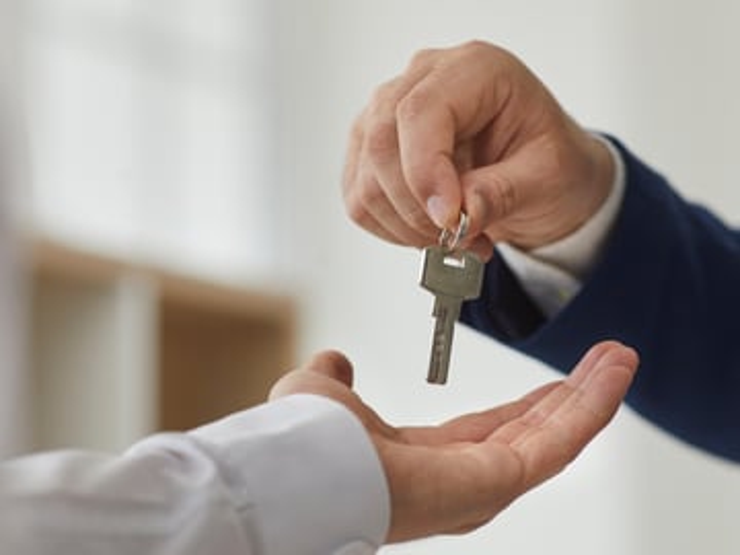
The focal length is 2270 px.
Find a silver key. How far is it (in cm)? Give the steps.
Location: (449, 299)
Endpoints: (436, 383), (453, 249)
Span in pixels = √((453 − 436)² + (383 − 249)²) = 135 px
Actual span ≈ 5.6 cm
Depth = focal length × actual span / span in pixels = 2270 × 5.6 / 135 = 94.2 cm
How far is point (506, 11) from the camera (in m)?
1.382
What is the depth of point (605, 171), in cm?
111.7
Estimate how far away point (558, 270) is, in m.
1.127
